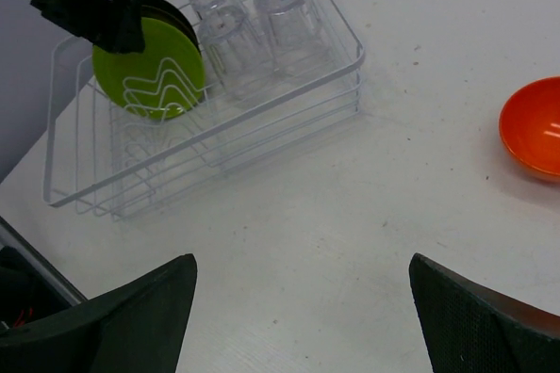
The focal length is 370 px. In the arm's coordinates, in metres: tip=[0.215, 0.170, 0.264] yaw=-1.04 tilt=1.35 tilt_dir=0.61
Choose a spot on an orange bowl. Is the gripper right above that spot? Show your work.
Orange bowl: at (548, 121)
Going straight down, the gripper lands at: (378, 332)
Error right in the image ≈ 0.191 m
Error up in the image ≈ 0.193 m
Image right, in the arm's axes = (cos(yaw), sin(yaw)) = (cos(-1.04), sin(-1.04)) = (0.506, -0.862)
Image up, in the arm's axes = (-sin(yaw), cos(yaw)) = (0.862, 0.506)
Move = error right × image right + error up × image up = 0.191 × (0.506, -0.862) + 0.193 × (0.862, 0.506) = (0.263, -0.067) m
Goal = tip + move = (0.215, 0.170) + (0.263, -0.067) = (0.478, 0.103) m
Length of the move = √(0.263² + (-0.067)²) = 0.271 m
Lined up (within 0.02 m)? 0.271 ≥ 0.02, so no
